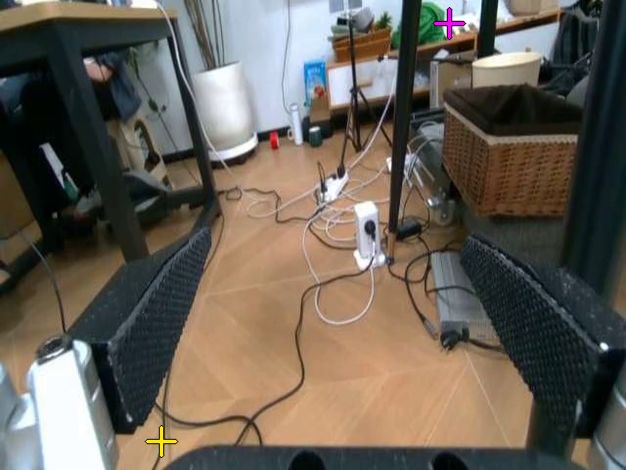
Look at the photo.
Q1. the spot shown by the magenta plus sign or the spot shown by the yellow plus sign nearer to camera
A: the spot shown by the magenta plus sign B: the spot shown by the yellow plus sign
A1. B

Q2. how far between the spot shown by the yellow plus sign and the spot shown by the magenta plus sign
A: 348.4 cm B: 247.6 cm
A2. B

